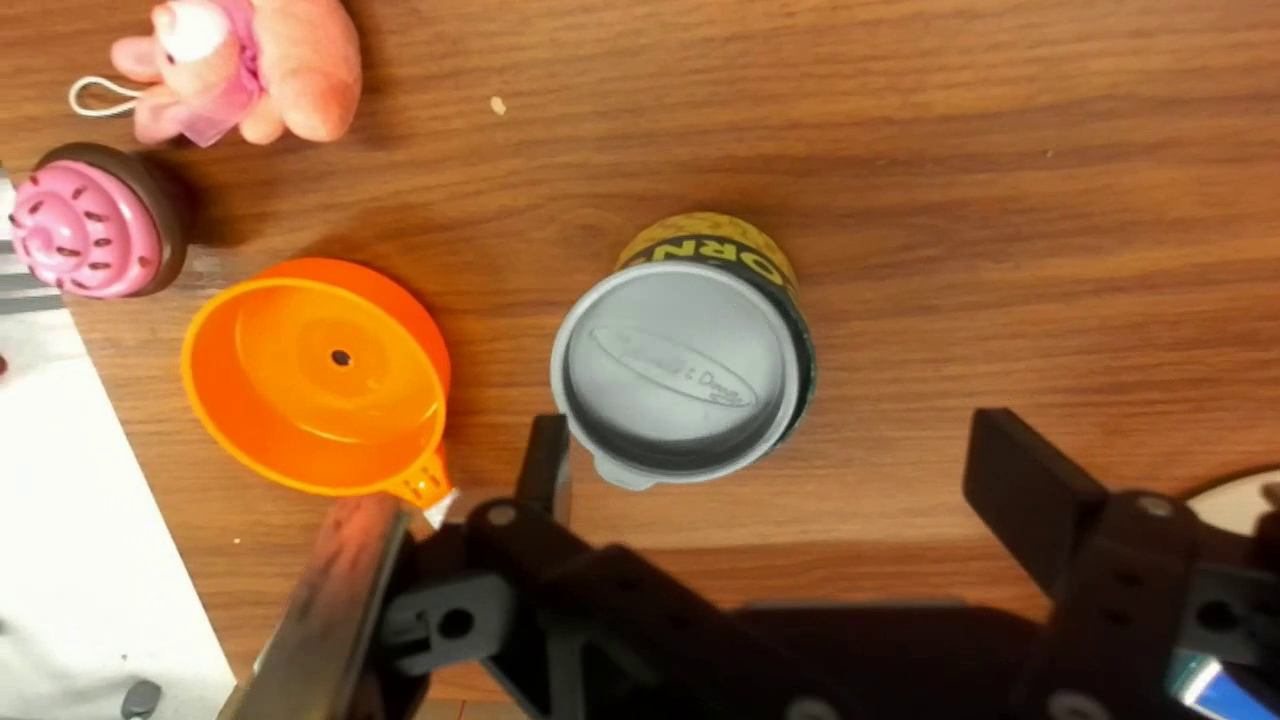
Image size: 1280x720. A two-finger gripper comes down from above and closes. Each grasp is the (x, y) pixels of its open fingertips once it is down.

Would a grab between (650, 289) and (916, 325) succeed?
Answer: No

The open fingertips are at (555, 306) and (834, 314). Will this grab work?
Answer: Yes

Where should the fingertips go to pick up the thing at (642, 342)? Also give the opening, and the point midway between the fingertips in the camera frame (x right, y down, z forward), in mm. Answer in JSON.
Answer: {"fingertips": [[548, 301], [841, 353]], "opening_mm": 90, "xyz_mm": [16, -10, 222]}

